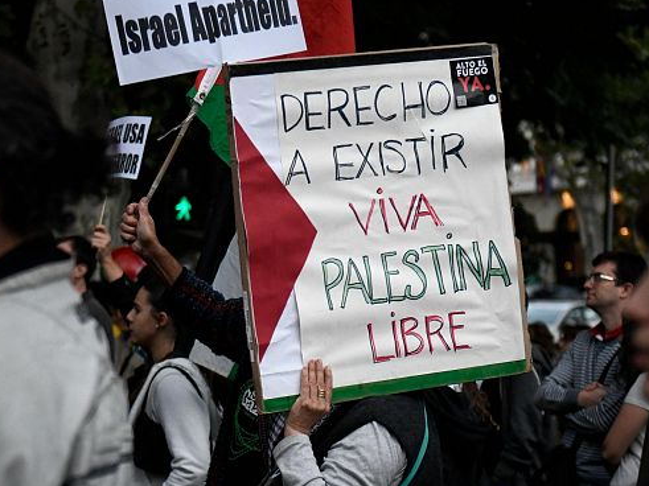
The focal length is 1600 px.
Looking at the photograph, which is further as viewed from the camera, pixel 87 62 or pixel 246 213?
pixel 87 62

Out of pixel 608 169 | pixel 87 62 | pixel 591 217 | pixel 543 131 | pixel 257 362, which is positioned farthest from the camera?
pixel 591 217

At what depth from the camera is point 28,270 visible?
2.37 metres

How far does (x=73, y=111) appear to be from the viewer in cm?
1114

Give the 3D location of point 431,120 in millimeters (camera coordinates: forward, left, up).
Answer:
(4743, -319, 364)

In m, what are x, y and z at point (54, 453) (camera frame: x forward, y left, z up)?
(2.22, 0.37, -0.29)

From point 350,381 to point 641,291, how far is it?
2.32m

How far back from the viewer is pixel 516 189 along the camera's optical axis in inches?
2762

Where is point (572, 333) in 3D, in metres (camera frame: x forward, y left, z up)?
(11.46, -1.79, -0.65)

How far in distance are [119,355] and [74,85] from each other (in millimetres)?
3090

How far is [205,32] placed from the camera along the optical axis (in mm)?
5703

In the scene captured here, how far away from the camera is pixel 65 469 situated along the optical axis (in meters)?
2.25

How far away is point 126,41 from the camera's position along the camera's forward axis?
5.76 meters

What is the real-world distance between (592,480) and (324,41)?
2095 mm

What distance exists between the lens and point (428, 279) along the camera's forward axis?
15.3 feet

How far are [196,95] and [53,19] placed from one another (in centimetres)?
610

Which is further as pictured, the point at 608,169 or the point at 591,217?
the point at 591,217

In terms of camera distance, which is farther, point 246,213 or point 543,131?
point 543,131

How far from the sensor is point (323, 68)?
463 cm

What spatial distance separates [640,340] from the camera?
2153mm

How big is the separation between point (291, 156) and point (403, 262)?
452mm

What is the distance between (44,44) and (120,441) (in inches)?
363

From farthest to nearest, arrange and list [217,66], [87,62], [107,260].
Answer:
[87,62] → [107,260] → [217,66]
